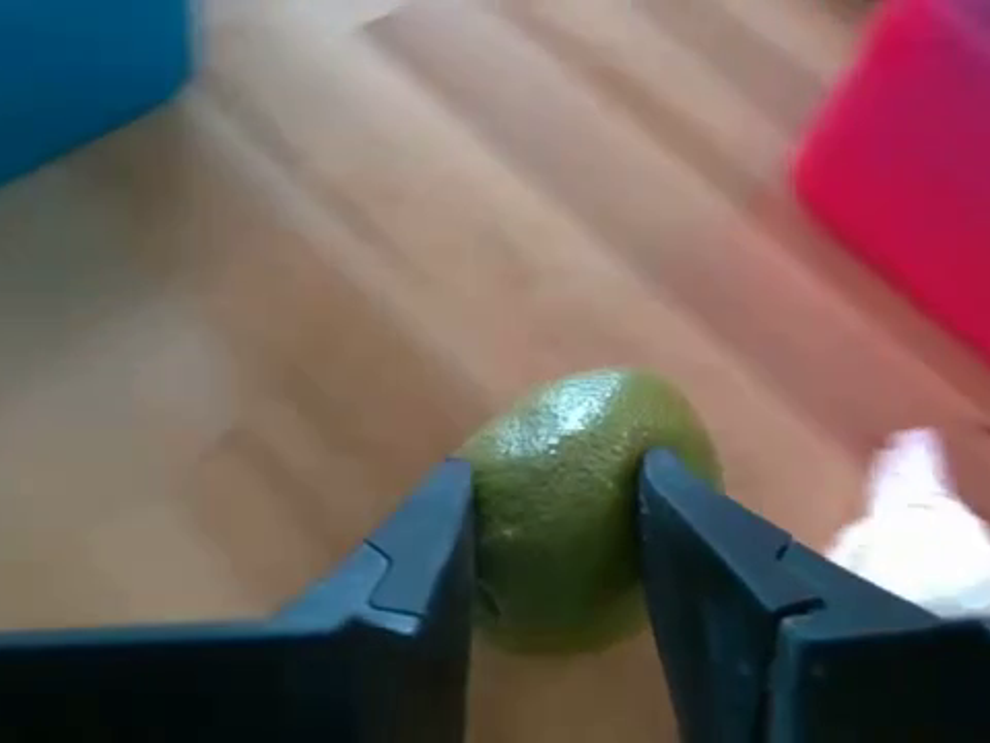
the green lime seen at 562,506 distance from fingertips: 11 millimeters
